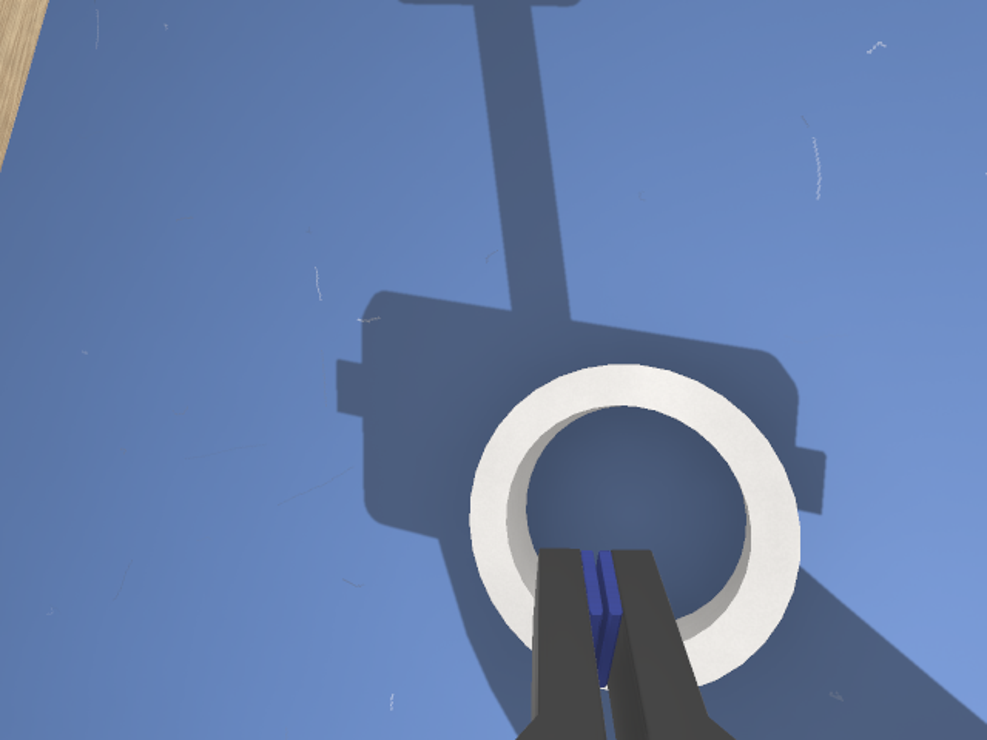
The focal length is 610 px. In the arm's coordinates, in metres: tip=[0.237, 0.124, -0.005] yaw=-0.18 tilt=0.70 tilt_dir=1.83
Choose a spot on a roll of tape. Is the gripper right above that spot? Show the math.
Roll of tape: pixel (720, 423)
Where the gripper would land if lowered straight down: (637, 513)
Offset right in the picture ~ 0.028 m
Offset up in the picture ~ 0.032 m
Picture right, in the arm's axes = (cos(yaw), sin(yaw)) = (cos(-0.18), sin(-0.18)) = (0.984, -0.179)
Picture up, in the arm's axes = (-sin(yaw), cos(yaw)) = (0.179, 0.984)
Move = offset right * picture right + offset up * picture up = 0.028 * (0.984, -0.179) + 0.032 * (0.179, 0.984) = (0.033, 0.026) m
New position = tip + move = (0.237, 0.124) + (0.033, 0.026) = (0.270, 0.150) m
Length of the move = sqrt(0.033**2 + 0.026**2) = 0.042 m
Lined up (within 0.02 m)? 0.042 >= 0.02, so no
